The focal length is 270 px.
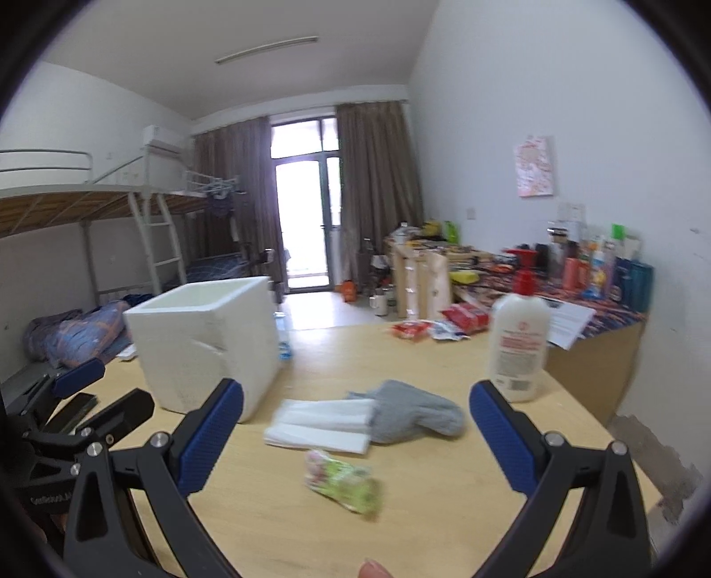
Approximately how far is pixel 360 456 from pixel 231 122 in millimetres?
4561

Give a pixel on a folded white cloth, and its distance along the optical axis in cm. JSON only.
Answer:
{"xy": [322, 425], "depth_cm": 28.6}

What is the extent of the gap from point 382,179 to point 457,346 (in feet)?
11.185

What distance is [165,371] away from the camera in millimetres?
295

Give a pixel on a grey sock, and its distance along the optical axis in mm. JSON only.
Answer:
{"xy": [413, 411], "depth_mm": 275}

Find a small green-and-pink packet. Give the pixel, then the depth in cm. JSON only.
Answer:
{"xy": [345, 480], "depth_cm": 18.7}

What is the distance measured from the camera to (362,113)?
10.361ft

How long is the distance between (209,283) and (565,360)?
0.712m

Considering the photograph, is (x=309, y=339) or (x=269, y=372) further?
(x=309, y=339)

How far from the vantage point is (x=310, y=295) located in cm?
379.9

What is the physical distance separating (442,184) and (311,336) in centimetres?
255.8

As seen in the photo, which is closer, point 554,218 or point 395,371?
point 395,371

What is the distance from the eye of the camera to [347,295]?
11.081 feet

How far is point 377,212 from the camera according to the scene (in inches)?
138.21

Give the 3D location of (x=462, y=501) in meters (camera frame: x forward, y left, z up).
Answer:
(0.183, -0.096, -0.179)

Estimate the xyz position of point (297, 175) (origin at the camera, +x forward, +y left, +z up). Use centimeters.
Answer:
(357.9, 84.3, 184.3)

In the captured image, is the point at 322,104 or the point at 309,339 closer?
the point at 309,339

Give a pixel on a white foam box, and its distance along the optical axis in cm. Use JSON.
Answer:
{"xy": [209, 343], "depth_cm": 27.7}

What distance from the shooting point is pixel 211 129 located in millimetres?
3191

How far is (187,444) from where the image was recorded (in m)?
0.064

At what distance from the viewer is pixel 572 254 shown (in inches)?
29.74

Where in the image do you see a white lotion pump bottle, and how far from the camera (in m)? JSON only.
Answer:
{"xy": [518, 343], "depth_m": 0.281}
